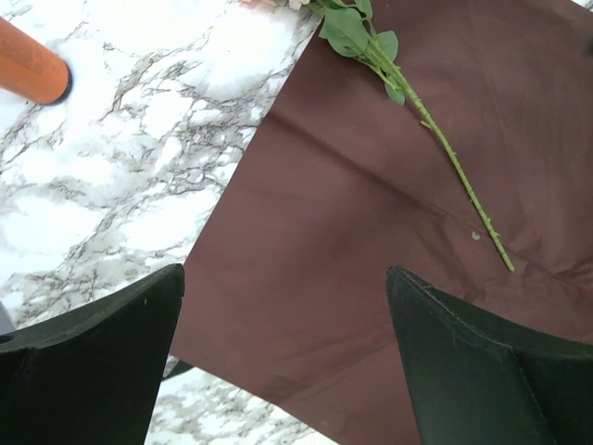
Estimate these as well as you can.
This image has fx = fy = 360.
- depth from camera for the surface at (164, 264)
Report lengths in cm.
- approximately 39.5 centimetres
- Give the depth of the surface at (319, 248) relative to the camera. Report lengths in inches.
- approximately 15.4 inches
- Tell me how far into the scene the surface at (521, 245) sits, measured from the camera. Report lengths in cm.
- approximately 38.9 centimetres
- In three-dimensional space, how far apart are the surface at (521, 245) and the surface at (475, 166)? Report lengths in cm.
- approximately 9.9 centimetres
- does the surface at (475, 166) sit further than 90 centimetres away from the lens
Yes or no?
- no
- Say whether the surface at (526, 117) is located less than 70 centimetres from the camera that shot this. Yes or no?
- yes
